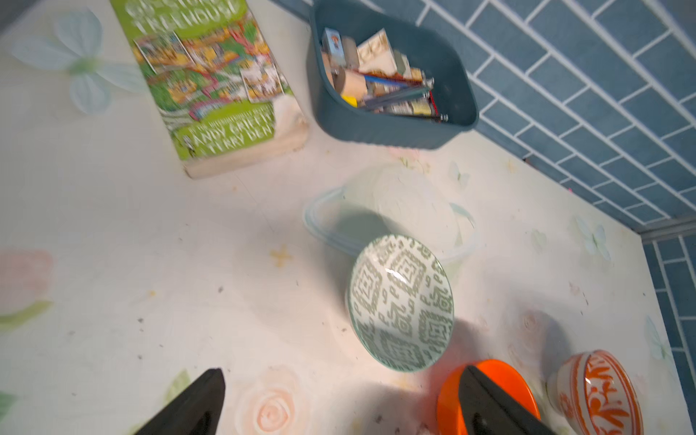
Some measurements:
Query: For this image, determine the depth of the spot at pixel (313, 45).
Result: 10.7 inches
Query: Depth estimate for the spot at pixel (141, 309), please.
Result: 7.8 inches
Query: Camera-wise, the spot at pixel (599, 168) or the spot at pixel (351, 125), which is closer?
Result: the spot at pixel (351, 125)
Query: Q: distance between the spot at pixel (313, 45) and the spot at pixel (141, 309)?
Result: 11.6 inches
Query: What depth would a depth sensor at the camera report for the spot at pixel (285, 327)?
Result: 9.3 inches
